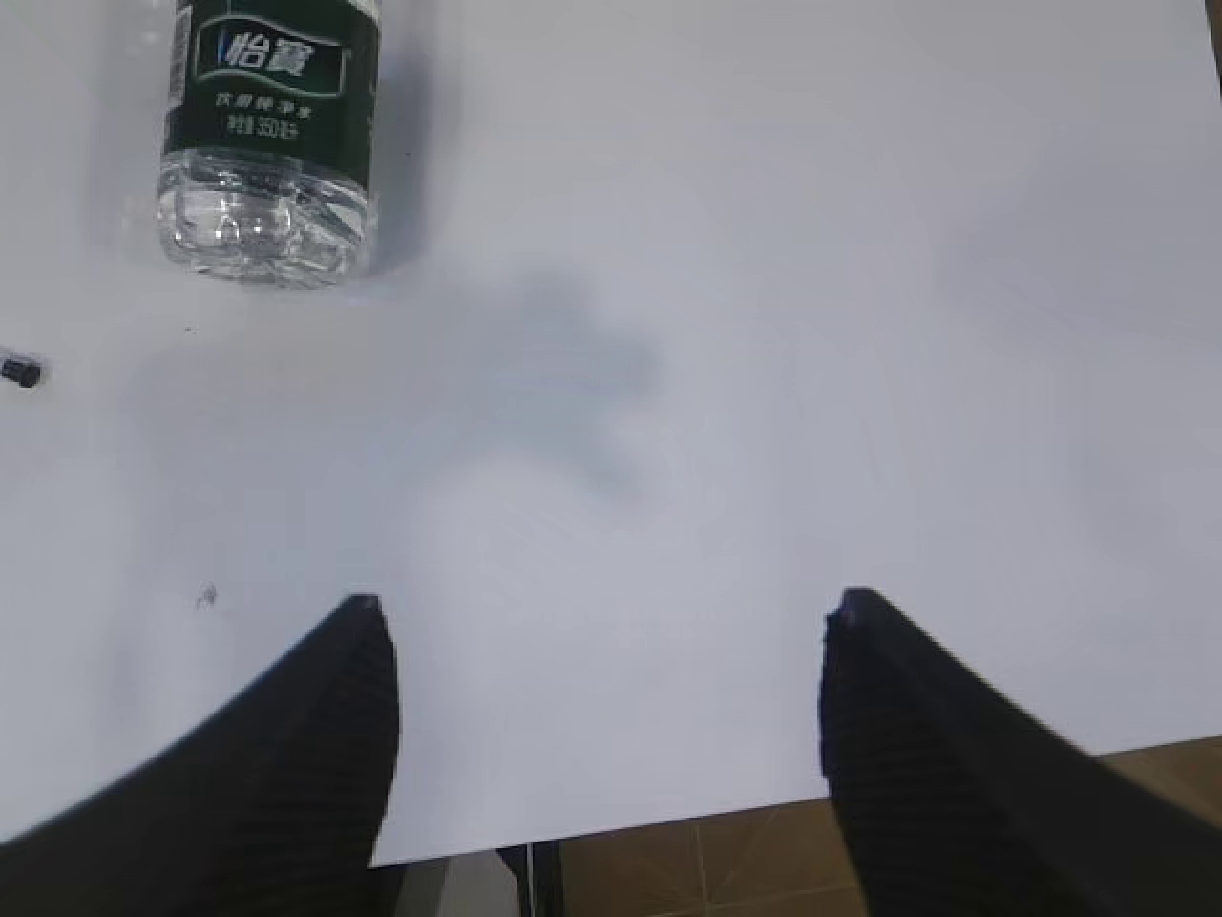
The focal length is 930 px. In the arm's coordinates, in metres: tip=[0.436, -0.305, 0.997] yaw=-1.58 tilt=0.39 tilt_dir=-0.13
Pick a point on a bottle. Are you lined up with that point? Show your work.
Bottle: pixel (273, 77)
Where the gripper would land: (564, 468)
Offset right in the image ~ -0.085 m
Offset up in the image ~ 0.120 m
Image right, in the arm's axes = (cos(yaw), sin(yaw)) = (cos(-1.58), sin(-1.58)) = (-0.009, -1.000)
Image up, in the arm's axes = (-sin(yaw), cos(yaw)) = (1.000, -0.009)
Move = offset right * image right + offset up * image up = -0.085 * (-0.009, -1.000) + 0.120 * (1.000, -0.009) = (0.121, 0.084) m
New position = tip + move = (0.436, -0.305) + (0.121, 0.084) = (0.557, -0.221) m
Length of the move = sqrt(0.121**2 + 0.084**2) = 0.147 m
Lined up (within 0.02 m)? 0.147 >= 0.02, so no
